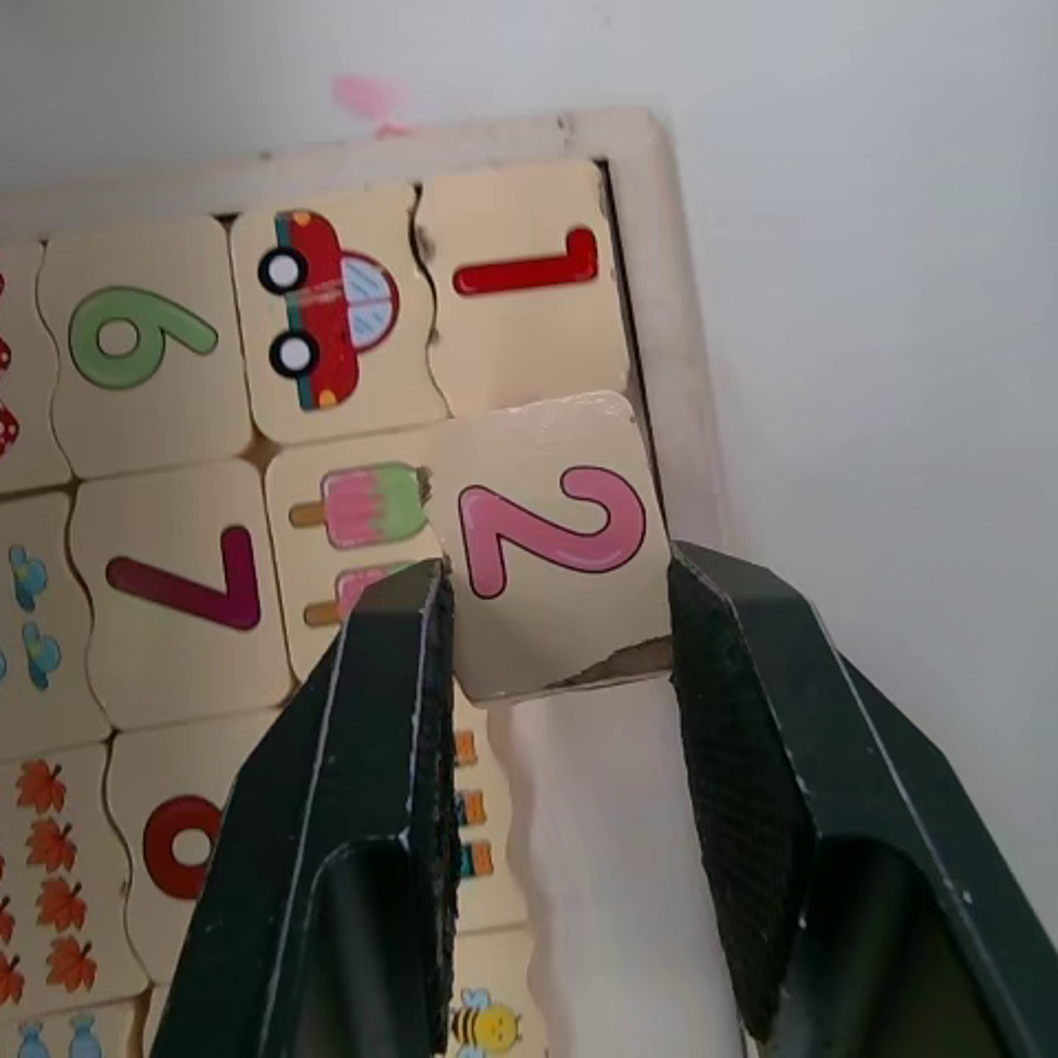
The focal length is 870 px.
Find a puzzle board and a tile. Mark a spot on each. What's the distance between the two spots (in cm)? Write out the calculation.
Puzzle board: pixel (139, 424), depth: about 12.5 cm
Tile: pixel (139, 296), depth: about 12.6 cm
Gap across the image: about 1.9 cm
Depth gap = 12.6 - 12.5 = 0.1 cm
Distance = sqrt(gap across the image^2 + depth gap^2) = sqrt(1.9^2 + 0.1^2) = 1.9 cm
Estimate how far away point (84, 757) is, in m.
0.124
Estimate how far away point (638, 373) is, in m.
0.128
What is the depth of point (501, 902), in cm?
12.4
